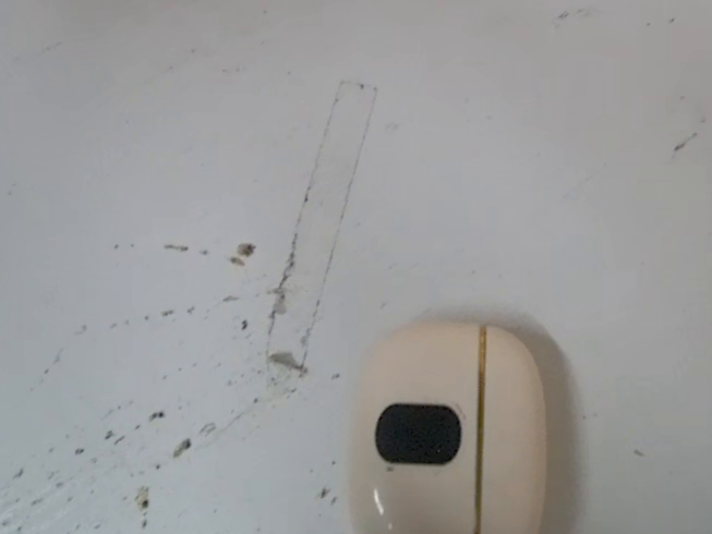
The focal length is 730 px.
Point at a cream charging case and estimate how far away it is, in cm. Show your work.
Location: (445, 451)
Endpoints: (349, 444), (545, 457)
Span in pixels = √((545 - 349)² + (457 - 444)²) = 196 px
Actual span ≈ 4.5 cm
Depth = focal length · actual span / span in pixels = 730 · 4.5 / 196 = 16.8 cm
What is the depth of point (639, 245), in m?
0.205
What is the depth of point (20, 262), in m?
0.204
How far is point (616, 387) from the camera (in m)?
0.189
